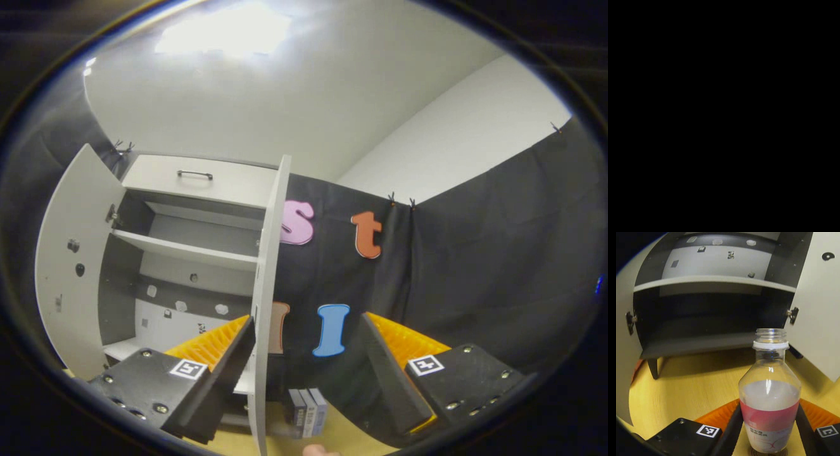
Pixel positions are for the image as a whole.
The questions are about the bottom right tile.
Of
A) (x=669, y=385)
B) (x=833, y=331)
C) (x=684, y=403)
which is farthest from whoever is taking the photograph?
(x=669, y=385)

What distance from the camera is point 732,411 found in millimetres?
109

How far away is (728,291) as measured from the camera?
0.464m

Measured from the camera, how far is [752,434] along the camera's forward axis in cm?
9.7

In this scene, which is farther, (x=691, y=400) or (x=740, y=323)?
(x=740, y=323)

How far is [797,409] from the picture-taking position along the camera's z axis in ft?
0.311

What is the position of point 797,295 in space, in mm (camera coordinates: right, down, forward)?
(181, -160, 267)

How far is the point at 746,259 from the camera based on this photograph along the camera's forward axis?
419mm

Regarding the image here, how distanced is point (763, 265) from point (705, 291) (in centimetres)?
30.6

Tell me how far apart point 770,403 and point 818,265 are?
14.15 inches

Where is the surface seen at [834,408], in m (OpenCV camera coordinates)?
(0.291, 0.225, 0.197)

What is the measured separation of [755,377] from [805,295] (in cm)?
28.8

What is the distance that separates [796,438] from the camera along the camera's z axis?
0.496ft

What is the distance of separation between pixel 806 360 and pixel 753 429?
1.403 ft

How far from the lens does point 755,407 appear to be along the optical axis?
0.086 m

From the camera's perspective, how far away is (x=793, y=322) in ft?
0.957

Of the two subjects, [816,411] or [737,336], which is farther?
[737,336]
